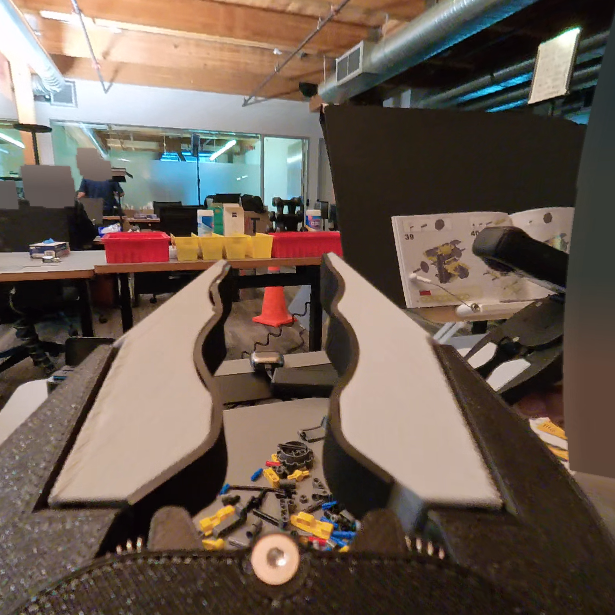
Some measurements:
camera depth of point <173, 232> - 3.738 m
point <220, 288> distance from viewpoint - 0.115 m
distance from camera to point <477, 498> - 0.065 m
